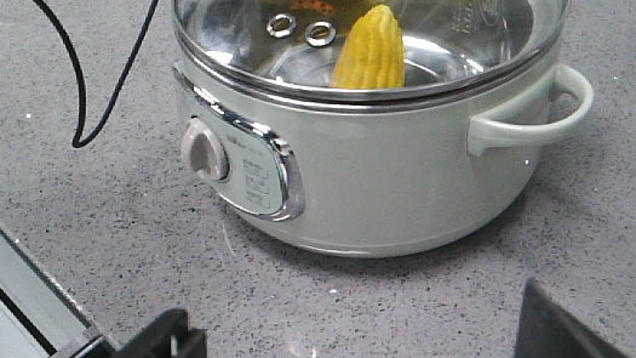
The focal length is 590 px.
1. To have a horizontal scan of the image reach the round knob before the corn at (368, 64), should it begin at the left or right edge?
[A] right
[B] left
B
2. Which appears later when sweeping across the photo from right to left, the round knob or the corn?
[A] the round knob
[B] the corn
A
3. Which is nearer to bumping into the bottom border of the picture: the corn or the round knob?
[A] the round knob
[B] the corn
A
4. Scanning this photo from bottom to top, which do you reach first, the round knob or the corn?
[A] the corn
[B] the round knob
B
